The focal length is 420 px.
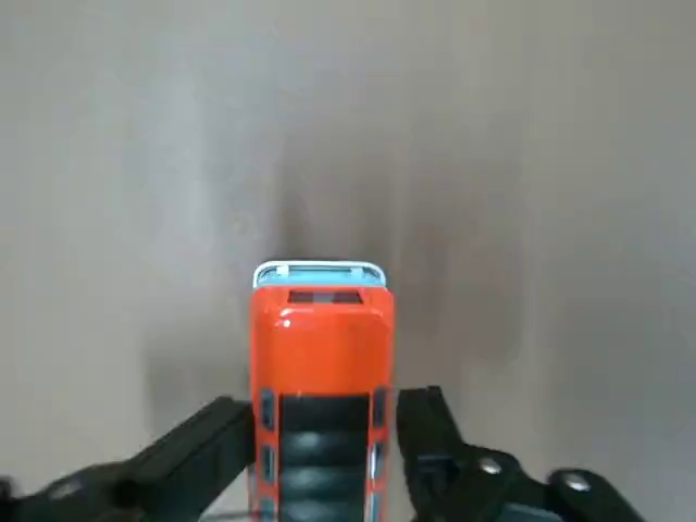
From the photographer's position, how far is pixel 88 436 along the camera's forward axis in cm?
17.7

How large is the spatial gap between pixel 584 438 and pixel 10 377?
25.4cm

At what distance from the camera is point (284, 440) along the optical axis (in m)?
0.12

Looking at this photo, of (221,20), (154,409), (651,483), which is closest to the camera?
(221,20)

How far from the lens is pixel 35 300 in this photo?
0.17 meters

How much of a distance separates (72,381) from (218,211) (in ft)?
0.31

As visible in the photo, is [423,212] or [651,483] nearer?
[423,212]

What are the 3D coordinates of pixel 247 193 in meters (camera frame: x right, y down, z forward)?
(-0.041, -0.029, 0.166)

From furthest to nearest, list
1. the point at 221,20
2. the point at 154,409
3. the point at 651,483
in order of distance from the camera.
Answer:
the point at 651,483
the point at 154,409
the point at 221,20

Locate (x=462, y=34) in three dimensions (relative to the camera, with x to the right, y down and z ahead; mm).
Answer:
(44, -91, 164)

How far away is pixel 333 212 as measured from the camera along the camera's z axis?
171 mm

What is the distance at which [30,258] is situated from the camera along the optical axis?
0.16m

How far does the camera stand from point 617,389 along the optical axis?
19.5 cm

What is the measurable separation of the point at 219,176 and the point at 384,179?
0.07 meters

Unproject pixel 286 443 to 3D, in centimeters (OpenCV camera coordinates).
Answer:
(-1.9, 5.3, 12.4)

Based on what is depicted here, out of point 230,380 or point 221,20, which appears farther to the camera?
point 230,380

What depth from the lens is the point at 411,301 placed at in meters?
0.18

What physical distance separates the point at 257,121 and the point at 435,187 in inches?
2.97

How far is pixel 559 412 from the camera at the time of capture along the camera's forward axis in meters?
0.19

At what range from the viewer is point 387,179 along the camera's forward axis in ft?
0.56

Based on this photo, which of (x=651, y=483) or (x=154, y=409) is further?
(x=651, y=483)

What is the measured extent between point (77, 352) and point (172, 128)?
3.89 inches

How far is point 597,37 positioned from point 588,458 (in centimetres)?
18.8
